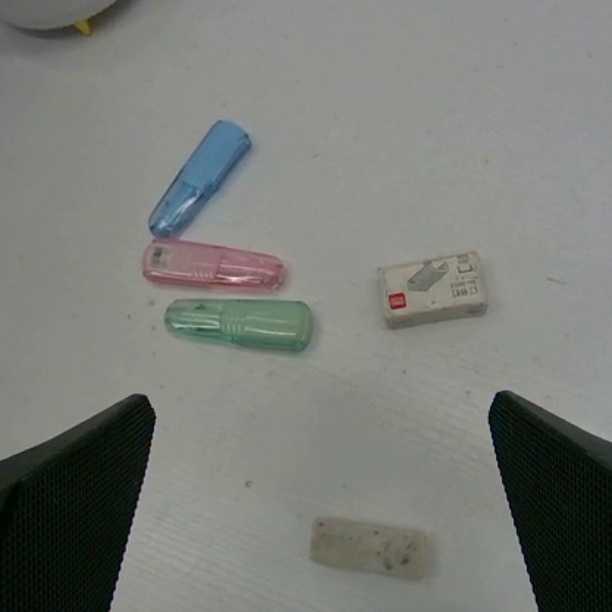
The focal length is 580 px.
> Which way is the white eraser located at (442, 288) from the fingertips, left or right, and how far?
Right by 6.1 cm
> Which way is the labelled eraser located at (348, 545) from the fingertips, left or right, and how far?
Right by 1.2 cm
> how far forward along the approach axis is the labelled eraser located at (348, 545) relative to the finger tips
1.4 cm
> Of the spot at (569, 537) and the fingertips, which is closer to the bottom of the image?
The spot at (569, 537)
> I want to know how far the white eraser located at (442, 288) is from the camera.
29.9 cm
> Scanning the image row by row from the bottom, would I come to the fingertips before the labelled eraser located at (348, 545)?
No
